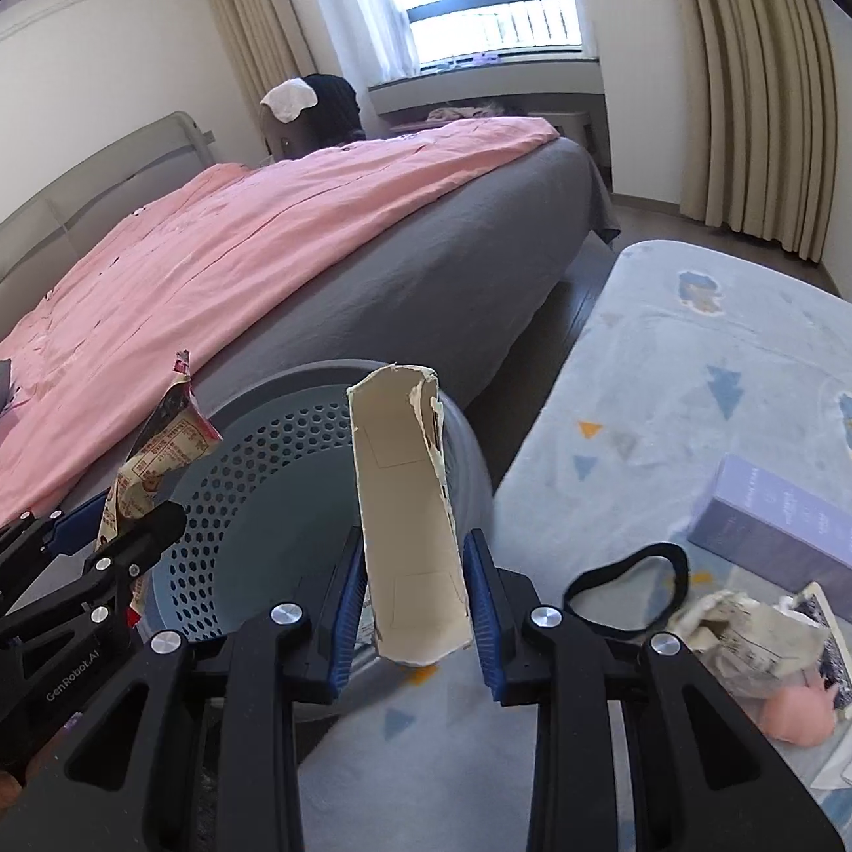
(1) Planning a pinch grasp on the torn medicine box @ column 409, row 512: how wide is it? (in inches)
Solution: about 1.0 inches
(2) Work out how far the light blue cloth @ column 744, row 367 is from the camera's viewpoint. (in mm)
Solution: about 239 millimetres
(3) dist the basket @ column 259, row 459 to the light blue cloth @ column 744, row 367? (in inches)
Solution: about 17.0 inches
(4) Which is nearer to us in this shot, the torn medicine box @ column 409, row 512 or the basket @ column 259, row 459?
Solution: the torn medicine box
